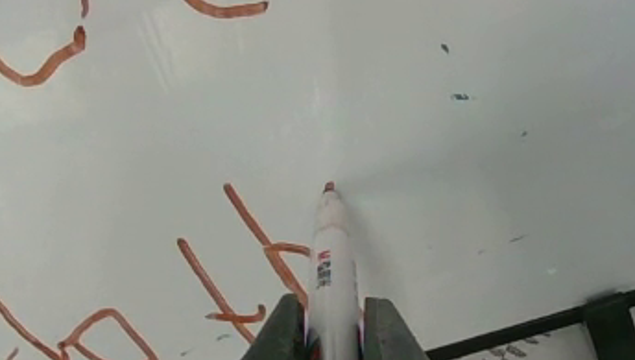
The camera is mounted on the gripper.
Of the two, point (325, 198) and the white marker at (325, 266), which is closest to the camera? The white marker at (325, 266) sits closer.
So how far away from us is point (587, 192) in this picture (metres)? That's 0.209 metres.
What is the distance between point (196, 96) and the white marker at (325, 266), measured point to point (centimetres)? About 5.7 centimetres apart.
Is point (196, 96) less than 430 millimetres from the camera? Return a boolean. true
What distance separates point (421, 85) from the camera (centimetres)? About 19.5 centimetres from the camera.
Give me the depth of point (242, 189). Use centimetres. Looks like 21.1 centimetres.
